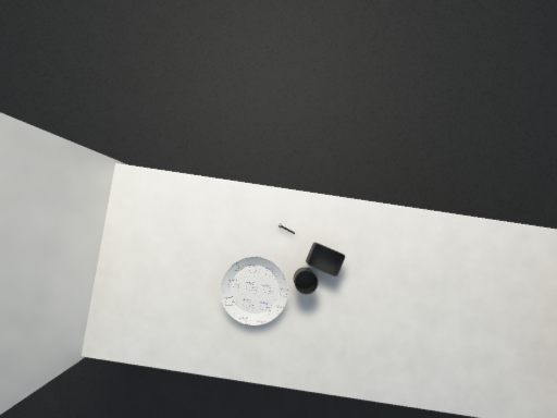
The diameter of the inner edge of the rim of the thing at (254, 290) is 0.192 m.
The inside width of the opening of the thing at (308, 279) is 0.060 m.
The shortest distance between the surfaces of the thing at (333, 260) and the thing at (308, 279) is 0.010 m.
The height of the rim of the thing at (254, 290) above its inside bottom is 0.020 m.
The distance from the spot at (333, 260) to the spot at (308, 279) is 0.091 m.
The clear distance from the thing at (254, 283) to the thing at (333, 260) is 0.072 m.
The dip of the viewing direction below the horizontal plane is 87°.
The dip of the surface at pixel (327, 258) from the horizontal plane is 0°.
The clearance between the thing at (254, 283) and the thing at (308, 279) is 0.018 m.
